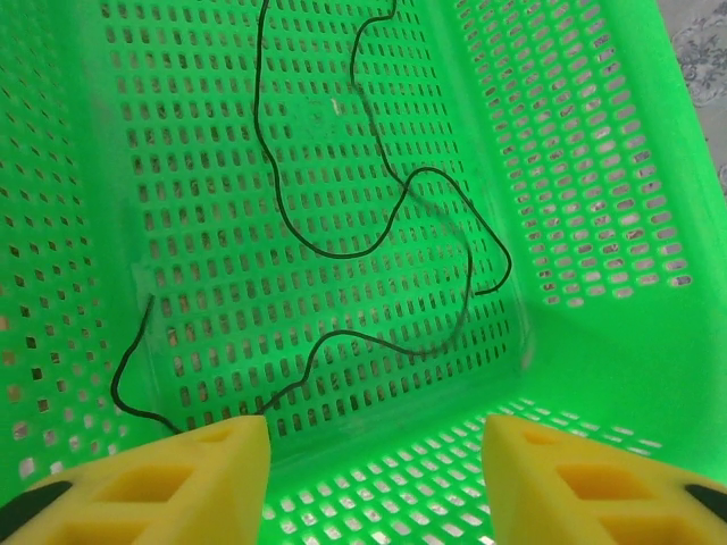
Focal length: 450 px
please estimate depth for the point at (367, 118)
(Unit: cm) Approx. 23.0 centimetres
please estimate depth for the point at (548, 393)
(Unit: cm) Approx. 22.8 centimetres
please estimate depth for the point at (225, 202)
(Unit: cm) Approx. 18.9 centimetres
